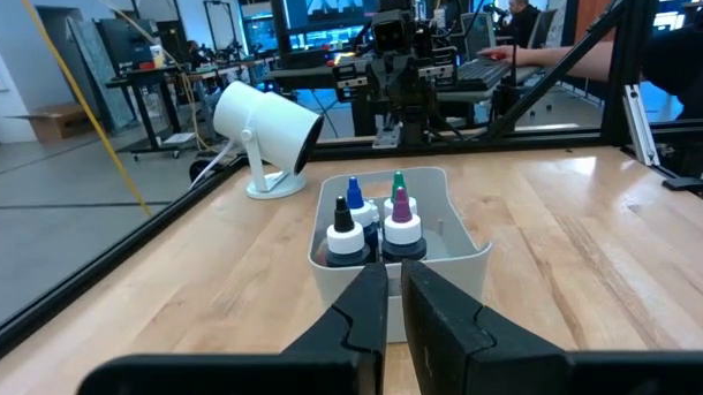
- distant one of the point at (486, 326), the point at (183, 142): the point at (183, 142)
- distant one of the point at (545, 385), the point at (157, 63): the point at (157, 63)
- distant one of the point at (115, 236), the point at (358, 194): the point at (115, 236)
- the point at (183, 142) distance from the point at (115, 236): 174.2 cm
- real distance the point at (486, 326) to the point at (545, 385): 2.7 cm
